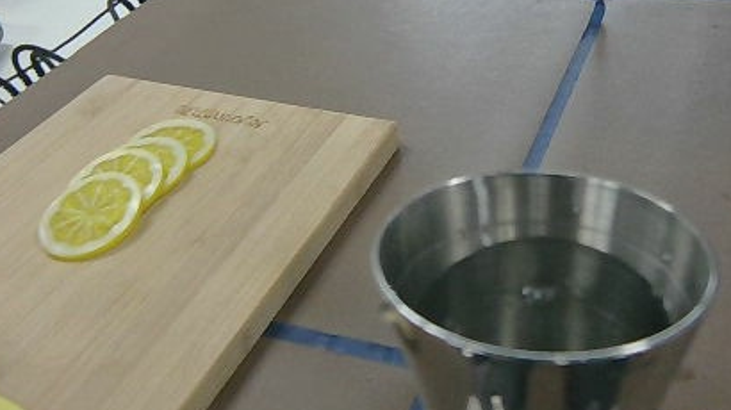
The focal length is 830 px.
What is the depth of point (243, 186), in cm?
48.2
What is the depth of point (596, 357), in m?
0.098
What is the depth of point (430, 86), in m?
0.587
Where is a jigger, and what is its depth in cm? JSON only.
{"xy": [546, 295], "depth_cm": 13.7}
